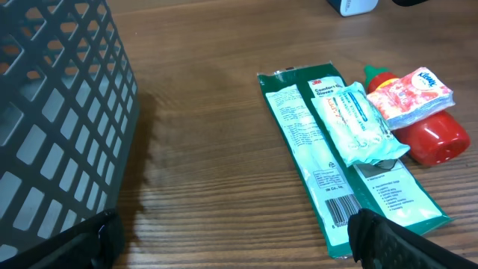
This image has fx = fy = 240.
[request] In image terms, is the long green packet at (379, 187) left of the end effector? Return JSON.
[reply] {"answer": false}
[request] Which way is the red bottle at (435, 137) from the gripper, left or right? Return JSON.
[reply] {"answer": "right"}
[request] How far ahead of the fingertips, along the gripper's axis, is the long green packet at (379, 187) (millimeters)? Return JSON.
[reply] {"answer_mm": 157}
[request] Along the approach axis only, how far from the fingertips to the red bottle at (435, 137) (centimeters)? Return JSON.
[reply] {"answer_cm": 17.4}
